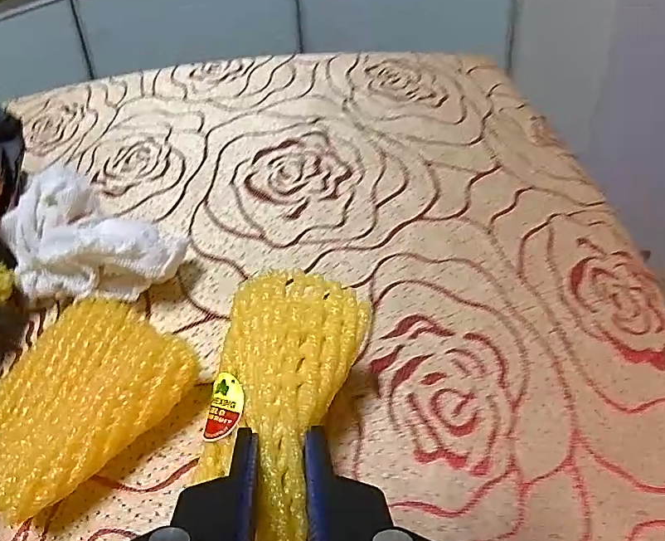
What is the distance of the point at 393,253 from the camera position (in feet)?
0.699

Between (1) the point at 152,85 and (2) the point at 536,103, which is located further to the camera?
(2) the point at 536,103

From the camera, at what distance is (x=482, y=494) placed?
136 mm

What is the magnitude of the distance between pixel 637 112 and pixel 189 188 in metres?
0.685

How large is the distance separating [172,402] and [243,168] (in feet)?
0.506

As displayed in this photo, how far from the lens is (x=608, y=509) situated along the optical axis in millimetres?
128

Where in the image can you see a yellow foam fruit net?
(298, 356)

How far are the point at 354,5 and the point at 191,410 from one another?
2.558 ft

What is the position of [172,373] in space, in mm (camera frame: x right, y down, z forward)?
(-48, 31, 146)

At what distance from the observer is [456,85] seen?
1.142 feet

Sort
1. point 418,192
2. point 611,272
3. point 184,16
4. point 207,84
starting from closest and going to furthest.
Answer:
point 611,272
point 418,192
point 207,84
point 184,16

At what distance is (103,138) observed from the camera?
12.15 inches

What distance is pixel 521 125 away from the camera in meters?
0.302

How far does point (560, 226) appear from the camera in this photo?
22.5cm

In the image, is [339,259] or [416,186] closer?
[339,259]

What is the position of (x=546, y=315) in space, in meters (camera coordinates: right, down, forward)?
(0.083, 0.016, 0.186)

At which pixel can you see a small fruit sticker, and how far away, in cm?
(228, 407), 13.0 cm

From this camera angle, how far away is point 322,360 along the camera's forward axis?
0.133 metres
